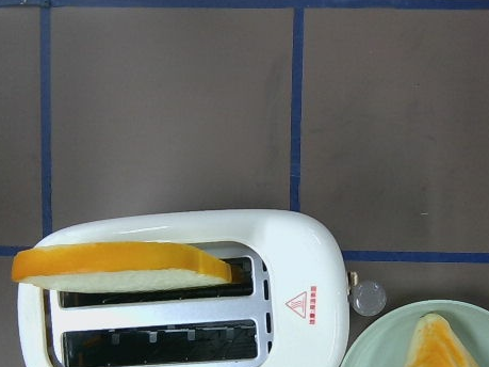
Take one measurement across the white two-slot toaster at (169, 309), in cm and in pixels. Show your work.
True size ~ 21.9 cm
Edge pixels: (19, 321), (347, 297)
Apparent size = sqrt((347 - 19)**2 + (321 - 297)**2) = 329 px
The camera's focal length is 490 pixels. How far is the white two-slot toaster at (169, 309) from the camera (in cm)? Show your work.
Distance = focal length * true size / apparent size = 490 * 21.9 / 329 = 32.6 cm
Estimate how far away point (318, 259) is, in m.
0.32
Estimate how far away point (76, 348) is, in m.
0.34
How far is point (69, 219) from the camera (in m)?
0.49
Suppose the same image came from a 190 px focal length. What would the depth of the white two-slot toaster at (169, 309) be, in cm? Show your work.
Distance = focal length * true size / apparent size = 190 * 21.9 / 329 = 12.6 cm
